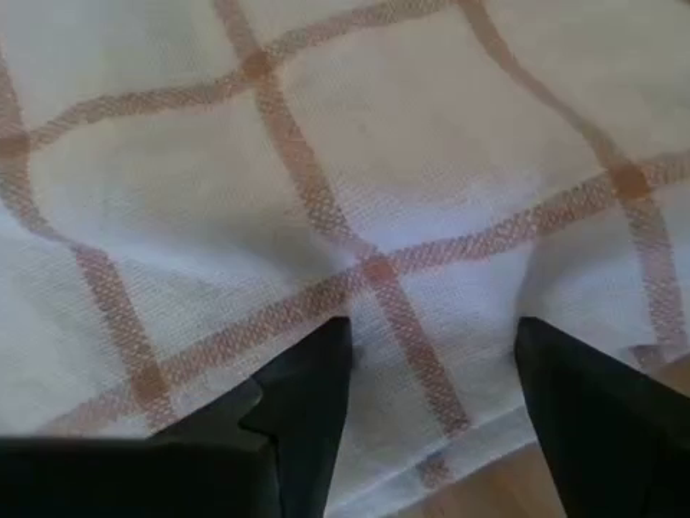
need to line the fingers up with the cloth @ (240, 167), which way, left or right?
Looks like left.
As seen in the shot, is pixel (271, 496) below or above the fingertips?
In the shot, pixel (271, 496) is below the fingertips.
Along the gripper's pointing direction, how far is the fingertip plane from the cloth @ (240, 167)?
0.013 m forward.
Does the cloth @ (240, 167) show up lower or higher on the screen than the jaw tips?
In the picture, the cloth @ (240, 167) appears higher than the jaw tips.
